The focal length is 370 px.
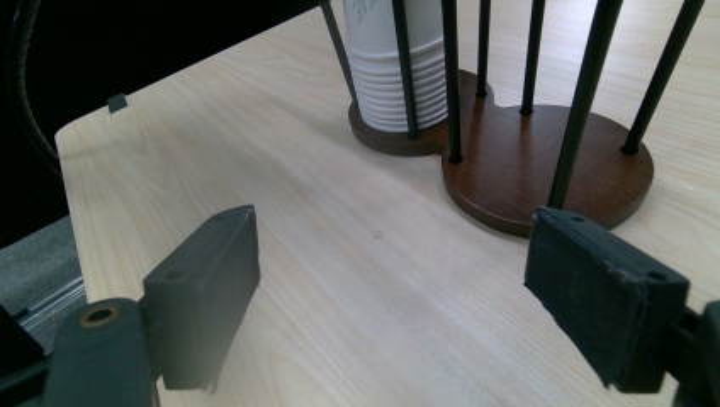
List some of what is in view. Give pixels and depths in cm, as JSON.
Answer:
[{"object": "holder", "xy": [545, 170], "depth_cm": 19.9}]

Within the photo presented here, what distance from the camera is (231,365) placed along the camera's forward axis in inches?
6.64

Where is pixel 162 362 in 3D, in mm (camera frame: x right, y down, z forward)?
(-38, 30, 70)

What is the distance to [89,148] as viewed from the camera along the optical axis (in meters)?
0.366

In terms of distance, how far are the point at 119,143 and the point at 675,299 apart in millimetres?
421

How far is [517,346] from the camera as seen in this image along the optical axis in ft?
0.486

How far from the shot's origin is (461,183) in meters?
0.206

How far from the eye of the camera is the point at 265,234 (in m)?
0.225

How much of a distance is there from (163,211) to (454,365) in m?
0.221

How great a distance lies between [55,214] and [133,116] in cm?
127.7

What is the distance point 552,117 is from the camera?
229 millimetres

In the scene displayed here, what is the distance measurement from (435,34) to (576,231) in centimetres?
16.8

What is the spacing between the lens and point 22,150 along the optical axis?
1.169 metres

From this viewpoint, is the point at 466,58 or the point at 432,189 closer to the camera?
the point at 432,189

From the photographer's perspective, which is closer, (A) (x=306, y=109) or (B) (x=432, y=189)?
(B) (x=432, y=189)

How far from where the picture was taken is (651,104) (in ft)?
0.566

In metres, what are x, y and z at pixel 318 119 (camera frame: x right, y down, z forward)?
(-0.033, -0.071, 0.309)

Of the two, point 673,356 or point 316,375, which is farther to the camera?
point 316,375
